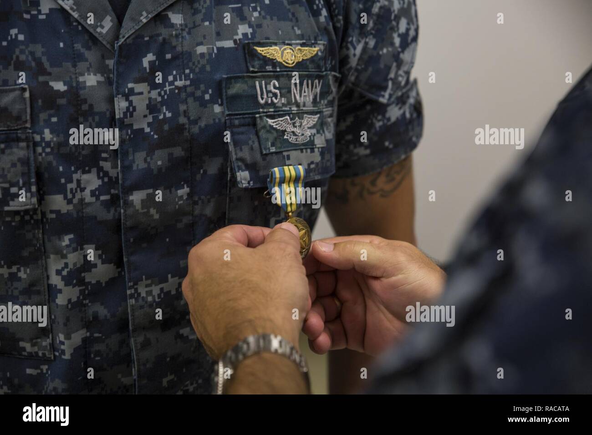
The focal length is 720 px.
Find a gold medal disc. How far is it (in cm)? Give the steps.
Position in the image: (302, 234)
Edges: (298, 217), (307, 253)
Span in the image = √((307 − 298)² + (253 − 217)²) = 37 px
True span ≈ 3.6 cm
Depth = focal length × true span ÷ span in the image = 720 × 3.6 ÷ 37 = 70.1 cm
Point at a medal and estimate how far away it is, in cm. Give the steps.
Position in the image: (290, 198)
Edges: (280, 166), (305, 255)
Span in the image = √((305 − 280)² + (255 − 166)²) = 92 px
True span ≈ 9.5 cm
Depth = focal length × true span ÷ span in the image = 720 × 9.5 ÷ 92 = 74.3 cm
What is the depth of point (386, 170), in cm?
87.6
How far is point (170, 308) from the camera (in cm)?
73.0
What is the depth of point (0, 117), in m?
0.652
